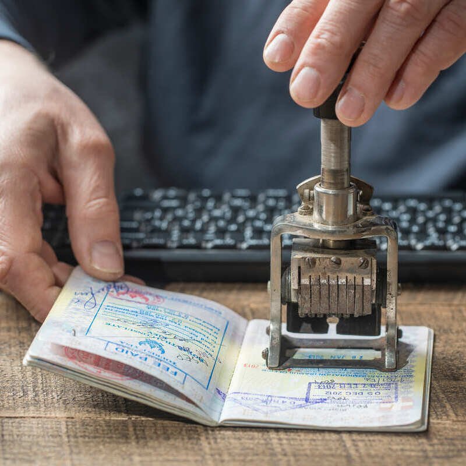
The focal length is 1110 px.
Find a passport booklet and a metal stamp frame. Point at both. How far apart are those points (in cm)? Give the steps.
Passport booklet: pixel (218, 363), depth: about 48.8 cm
Metal stamp frame: pixel (275, 294), depth: about 48.6 cm
Difference across the image: about 3.9 cm
Depth difference = 48.8 - 48.6 = 0.2 cm
Distance = sqrt(difference across the image^2 + depth difference^2) = sqrt(3.9^2 + 0.2^2) = 3.9 cm
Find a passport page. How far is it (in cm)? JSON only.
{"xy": [141, 344], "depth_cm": 47.4}
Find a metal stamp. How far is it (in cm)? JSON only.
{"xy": [332, 264], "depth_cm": 47.2}
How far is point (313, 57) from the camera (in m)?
0.442
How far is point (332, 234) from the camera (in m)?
0.463
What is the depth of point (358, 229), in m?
0.466
